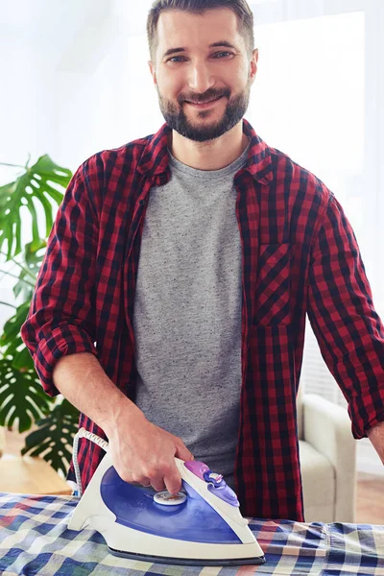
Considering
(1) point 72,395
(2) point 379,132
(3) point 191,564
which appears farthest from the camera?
(2) point 379,132

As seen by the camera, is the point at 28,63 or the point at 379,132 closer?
the point at 379,132

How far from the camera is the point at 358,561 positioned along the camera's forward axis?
1.02m

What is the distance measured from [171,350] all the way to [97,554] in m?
0.39

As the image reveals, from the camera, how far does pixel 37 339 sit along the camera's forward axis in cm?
125

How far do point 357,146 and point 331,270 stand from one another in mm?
2256

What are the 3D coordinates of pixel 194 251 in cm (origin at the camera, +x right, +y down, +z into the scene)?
(0, -7, 133)

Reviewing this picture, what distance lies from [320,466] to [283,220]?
5.05 feet

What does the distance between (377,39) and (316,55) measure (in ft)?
0.92

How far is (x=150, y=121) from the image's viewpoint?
3990 mm

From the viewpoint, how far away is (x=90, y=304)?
1315 mm

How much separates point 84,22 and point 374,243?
6.83 feet

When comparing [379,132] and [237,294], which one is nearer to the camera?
[237,294]

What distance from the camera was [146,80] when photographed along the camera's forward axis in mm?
3977

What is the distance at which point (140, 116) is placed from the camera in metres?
4.01

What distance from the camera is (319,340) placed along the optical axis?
1.33 m

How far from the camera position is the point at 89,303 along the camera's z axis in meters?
1.31

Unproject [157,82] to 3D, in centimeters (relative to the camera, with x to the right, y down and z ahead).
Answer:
(-6, -37, 132)

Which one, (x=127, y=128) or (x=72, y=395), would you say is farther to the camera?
(x=127, y=128)

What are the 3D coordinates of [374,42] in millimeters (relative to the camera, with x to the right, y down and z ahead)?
(815, -1093, 3268)

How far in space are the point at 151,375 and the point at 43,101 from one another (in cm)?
324

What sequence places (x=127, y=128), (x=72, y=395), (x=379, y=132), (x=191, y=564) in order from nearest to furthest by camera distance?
(x=191, y=564) → (x=72, y=395) → (x=379, y=132) → (x=127, y=128)

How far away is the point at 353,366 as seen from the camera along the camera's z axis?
4.09 feet
